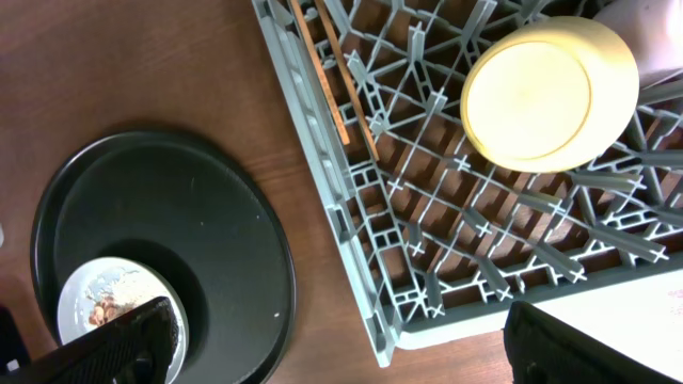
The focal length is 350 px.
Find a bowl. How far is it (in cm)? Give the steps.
Position in the image: (534, 91)
Endpoints: (517, 30), (584, 163)
Apparent size = √((584 − 517)² + (163 − 30)²) = 149 px
Actual size ≈ 10.4 cm
Depth = focal length × actual size / apparent size = 350 × 10.4 / 149 = 24.4 cm
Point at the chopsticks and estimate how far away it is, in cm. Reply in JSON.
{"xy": [328, 90], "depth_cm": 34.5}
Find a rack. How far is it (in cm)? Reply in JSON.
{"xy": [448, 213], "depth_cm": 35.5}
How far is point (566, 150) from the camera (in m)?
0.24
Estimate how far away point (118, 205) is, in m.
0.43
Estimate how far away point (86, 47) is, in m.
0.42
